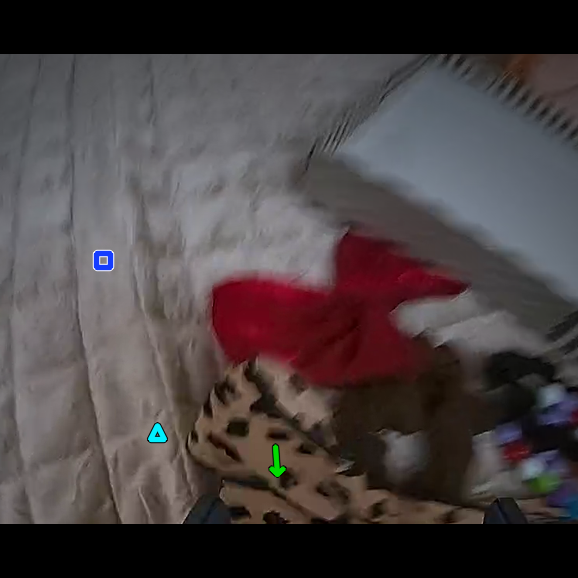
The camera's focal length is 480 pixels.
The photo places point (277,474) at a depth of 0.128 m.
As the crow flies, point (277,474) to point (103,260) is 0.124 m.
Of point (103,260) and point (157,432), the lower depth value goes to point (157,432).
